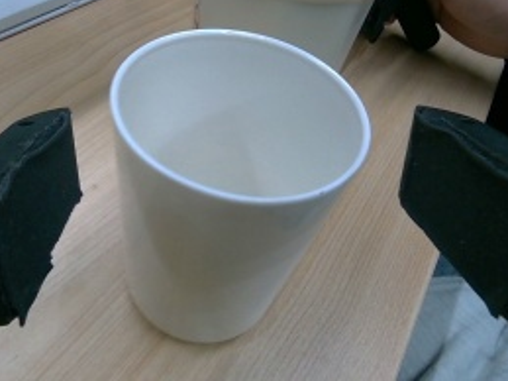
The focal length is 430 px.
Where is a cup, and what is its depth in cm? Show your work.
Position in the image: (242, 126)
Endpoints: (130, 285), (287, 44)
Size in the image = sqrt((287 - 130)**2 + (285 - 44)**2) = 288 px
True size ~ 10.4 cm
Distance from the camera = focal length * true size / size in the image = 430 * 10.4 / 288 = 15.5 cm
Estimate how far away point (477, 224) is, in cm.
8.0
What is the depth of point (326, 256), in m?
0.21
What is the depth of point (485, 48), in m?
0.30
